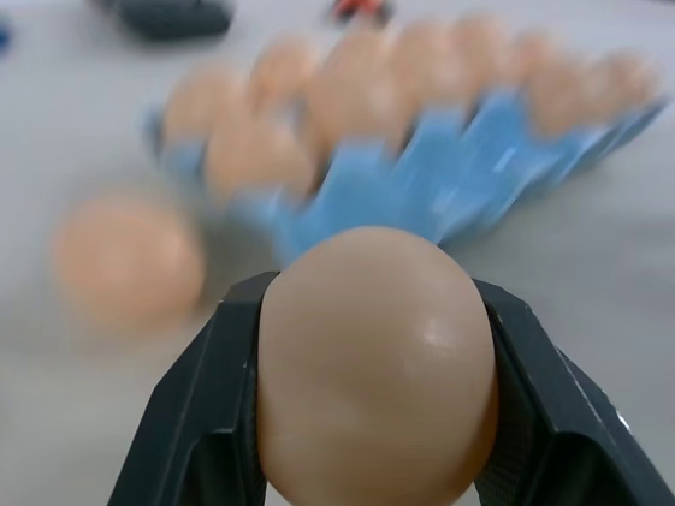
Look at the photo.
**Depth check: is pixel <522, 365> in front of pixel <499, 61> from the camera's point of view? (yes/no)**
yes

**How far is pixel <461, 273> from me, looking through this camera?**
approximately 0.076 meters

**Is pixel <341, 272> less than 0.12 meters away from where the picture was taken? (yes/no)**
yes

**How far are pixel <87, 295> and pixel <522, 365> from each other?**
approximately 0.124 meters

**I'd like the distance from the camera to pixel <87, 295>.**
approximately 0.138 meters

